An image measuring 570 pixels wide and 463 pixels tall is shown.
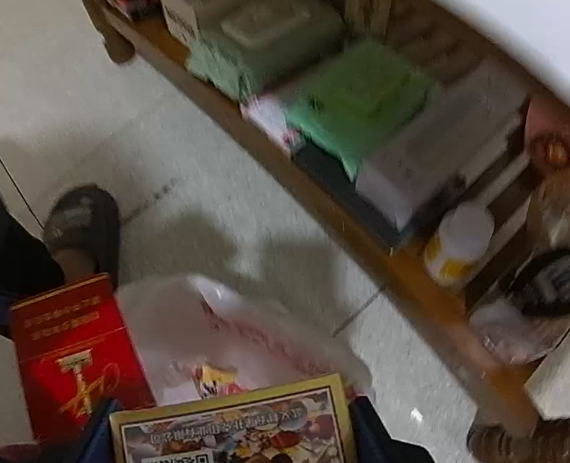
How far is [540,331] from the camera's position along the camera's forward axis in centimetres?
33.8

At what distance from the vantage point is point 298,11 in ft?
1.60

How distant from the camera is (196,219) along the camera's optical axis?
0.65 meters

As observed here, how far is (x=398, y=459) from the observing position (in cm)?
8.5

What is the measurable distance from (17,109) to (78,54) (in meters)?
0.17

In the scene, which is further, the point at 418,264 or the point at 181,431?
the point at 418,264

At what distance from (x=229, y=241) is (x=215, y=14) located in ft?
1.04

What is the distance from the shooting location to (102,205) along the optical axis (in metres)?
0.62

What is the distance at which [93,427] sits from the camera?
0.09m

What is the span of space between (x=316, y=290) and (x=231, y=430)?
20.22 inches

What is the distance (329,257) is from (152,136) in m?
0.36

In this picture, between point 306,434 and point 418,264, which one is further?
point 418,264

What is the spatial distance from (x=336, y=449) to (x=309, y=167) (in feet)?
1.27

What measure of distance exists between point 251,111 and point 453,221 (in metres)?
0.25

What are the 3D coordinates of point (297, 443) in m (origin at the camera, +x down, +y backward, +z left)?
(0.049, -0.095, -0.004)

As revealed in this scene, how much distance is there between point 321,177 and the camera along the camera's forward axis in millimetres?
457

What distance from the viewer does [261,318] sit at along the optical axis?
365 mm

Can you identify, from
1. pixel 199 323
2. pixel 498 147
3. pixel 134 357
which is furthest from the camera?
pixel 498 147

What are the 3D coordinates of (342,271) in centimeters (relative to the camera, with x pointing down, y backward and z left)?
(5.4, -61.5, -8.0)

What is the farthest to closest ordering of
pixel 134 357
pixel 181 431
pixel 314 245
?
pixel 314 245 > pixel 134 357 > pixel 181 431

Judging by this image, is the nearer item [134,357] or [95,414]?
[95,414]

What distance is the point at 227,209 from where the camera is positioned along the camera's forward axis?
658 millimetres

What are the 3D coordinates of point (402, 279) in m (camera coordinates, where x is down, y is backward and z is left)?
(0.045, -0.427, -0.116)
